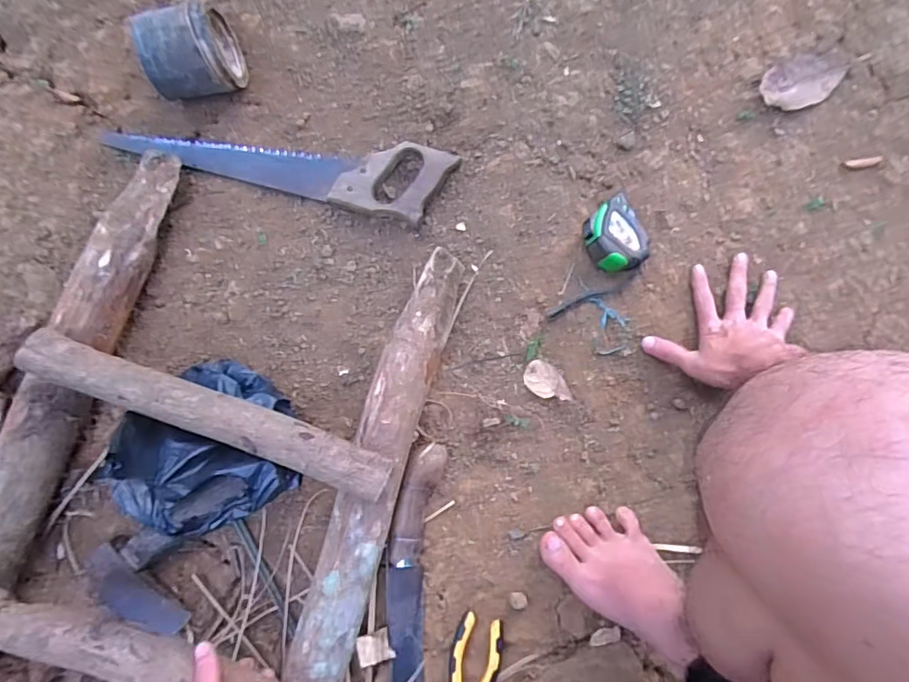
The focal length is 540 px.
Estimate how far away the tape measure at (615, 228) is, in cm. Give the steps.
Edge pixels: (601, 203), (636, 268)
Physical span ≈ 8.4 cm
Span in the image = sqrt((636 - 601)^2 + (268 - 203)^2) = 74 px
Distance from the camera = focal length * physical span / span in the image = 540 * 8.4 / 74 = 61.3 cm
